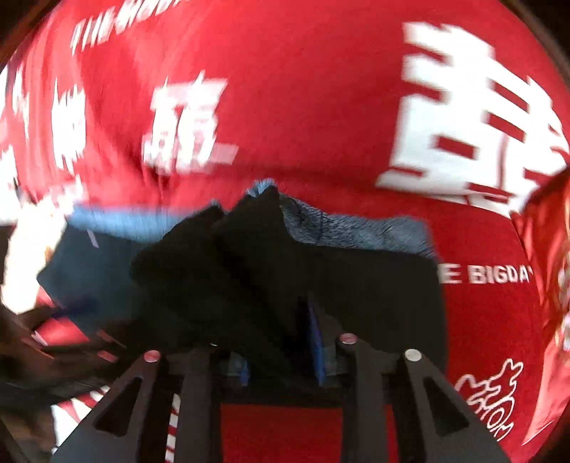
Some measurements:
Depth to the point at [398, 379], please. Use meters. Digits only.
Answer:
0.063
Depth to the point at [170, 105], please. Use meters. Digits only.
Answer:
0.225
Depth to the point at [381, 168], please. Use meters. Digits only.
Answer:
0.215
